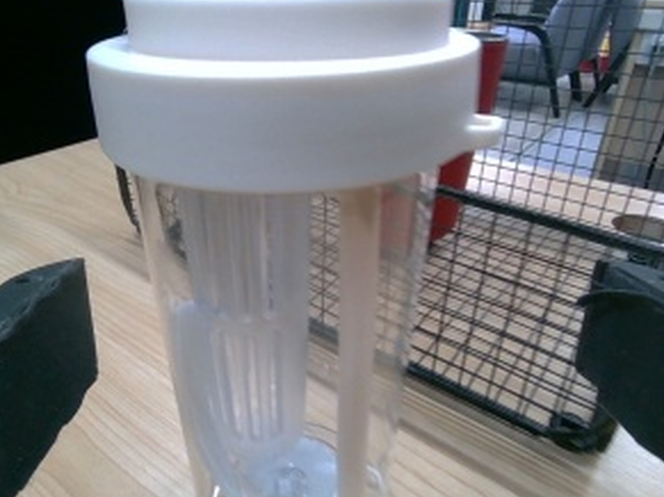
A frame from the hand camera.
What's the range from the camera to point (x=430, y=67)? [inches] 3.3 inches.
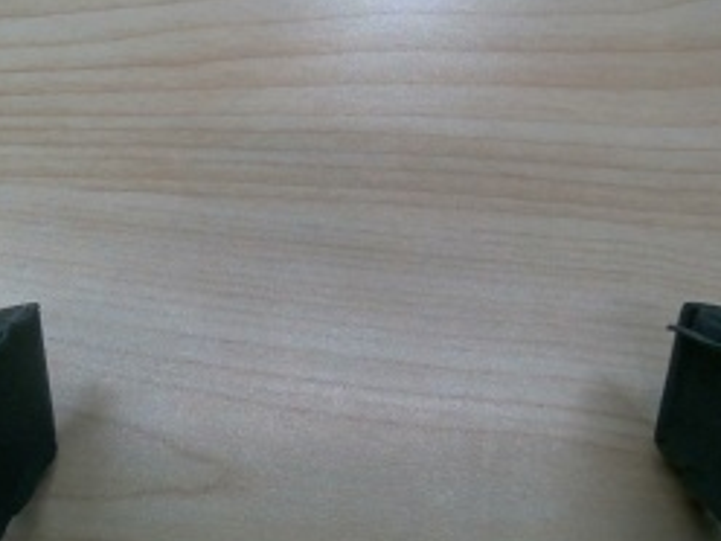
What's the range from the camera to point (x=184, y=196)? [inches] 4.5 inches.
